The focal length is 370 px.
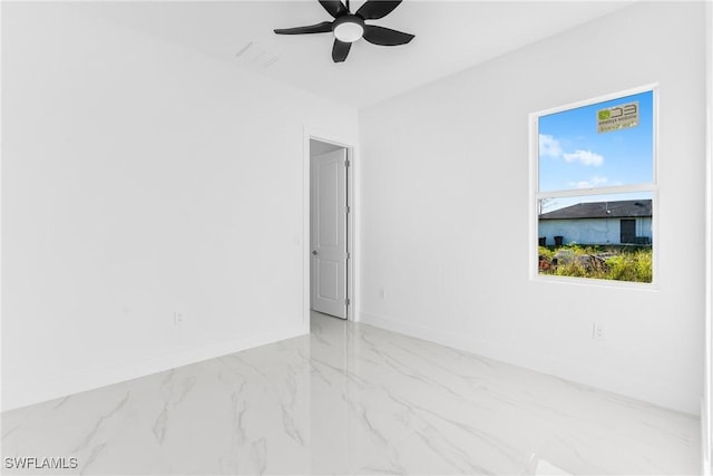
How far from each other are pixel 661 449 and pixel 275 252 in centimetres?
332

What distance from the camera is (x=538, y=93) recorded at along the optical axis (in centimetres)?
309

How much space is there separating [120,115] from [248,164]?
1.13 meters

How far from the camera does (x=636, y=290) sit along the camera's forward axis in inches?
103

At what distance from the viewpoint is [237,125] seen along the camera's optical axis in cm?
359

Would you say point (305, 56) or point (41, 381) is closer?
point (41, 381)

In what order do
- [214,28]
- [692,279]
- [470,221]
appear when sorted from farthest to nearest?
1. [470,221]
2. [214,28]
3. [692,279]

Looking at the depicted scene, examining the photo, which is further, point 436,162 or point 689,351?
point 436,162

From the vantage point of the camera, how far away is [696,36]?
232cm

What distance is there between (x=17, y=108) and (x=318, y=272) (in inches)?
141

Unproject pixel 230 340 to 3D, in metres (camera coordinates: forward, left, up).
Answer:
(3.55, 1.22, -0.99)

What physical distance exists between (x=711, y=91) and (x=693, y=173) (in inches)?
46.3

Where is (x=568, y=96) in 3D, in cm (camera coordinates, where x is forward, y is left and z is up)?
(292, -169, 112)

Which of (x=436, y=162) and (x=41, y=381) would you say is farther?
(x=436, y=162)

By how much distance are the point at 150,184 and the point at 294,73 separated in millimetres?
1750

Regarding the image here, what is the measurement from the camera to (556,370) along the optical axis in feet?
9.81

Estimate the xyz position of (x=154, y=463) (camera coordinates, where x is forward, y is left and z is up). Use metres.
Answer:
(1.87, 1.03, -1.15)

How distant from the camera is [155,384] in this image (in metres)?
2.82

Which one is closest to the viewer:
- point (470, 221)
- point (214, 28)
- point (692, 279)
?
point (692, 279)

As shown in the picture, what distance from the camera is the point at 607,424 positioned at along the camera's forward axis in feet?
7.41

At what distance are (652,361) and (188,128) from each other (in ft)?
13.3

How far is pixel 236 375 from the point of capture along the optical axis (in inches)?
118

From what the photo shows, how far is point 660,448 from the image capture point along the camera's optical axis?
2006 mm
